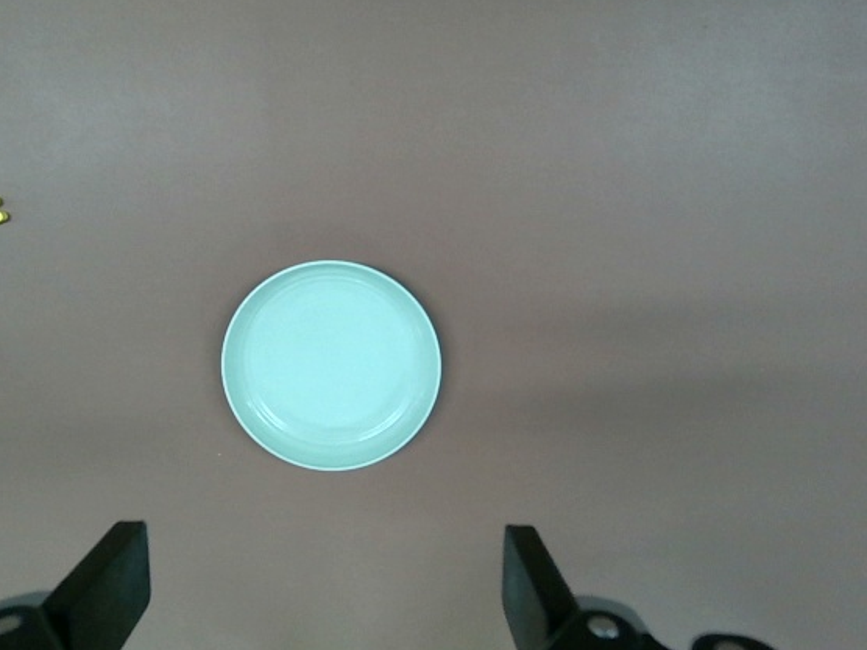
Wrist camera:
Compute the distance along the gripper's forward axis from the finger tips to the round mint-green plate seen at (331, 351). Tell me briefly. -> Approx. 401mm.
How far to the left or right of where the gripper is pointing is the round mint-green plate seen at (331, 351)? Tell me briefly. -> Something like 23mm left.
